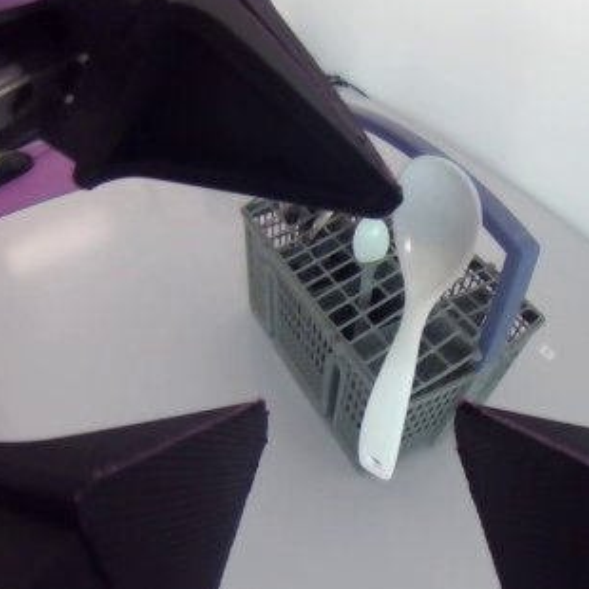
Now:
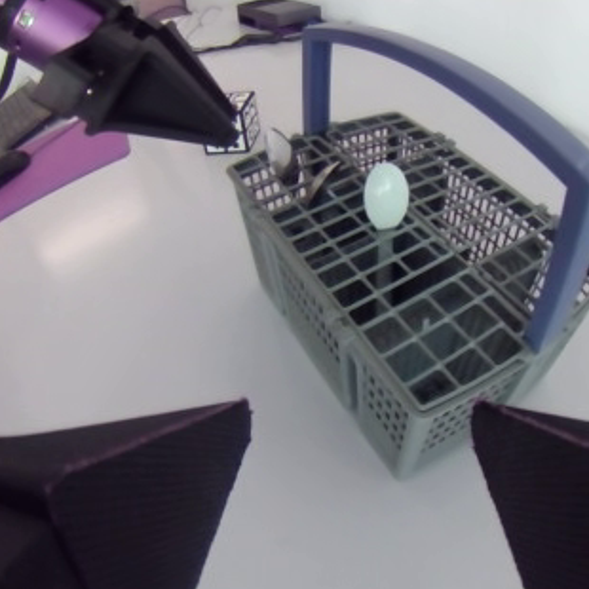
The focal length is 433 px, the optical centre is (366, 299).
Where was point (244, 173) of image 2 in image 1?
[255, 213]
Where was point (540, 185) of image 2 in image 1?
[488, 248]
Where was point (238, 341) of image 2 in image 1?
[228, 353]
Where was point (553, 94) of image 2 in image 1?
[513, 162]
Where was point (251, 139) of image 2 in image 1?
hidden
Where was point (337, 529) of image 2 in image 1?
[309, 511]
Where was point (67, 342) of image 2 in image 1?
[69, 339]
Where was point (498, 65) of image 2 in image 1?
[467, 132]
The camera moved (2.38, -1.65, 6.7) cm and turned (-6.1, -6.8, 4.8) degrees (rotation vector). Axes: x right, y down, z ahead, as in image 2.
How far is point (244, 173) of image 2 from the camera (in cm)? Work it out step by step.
In image 1: (255, 213)
Lens distortion: too large to triangulate
Depth ≈ 27.7 cm
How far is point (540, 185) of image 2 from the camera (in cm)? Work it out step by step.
In image 1: (488, 248)
Lens distortion: too large to triangulate
Depth ≈ 46.5 cm
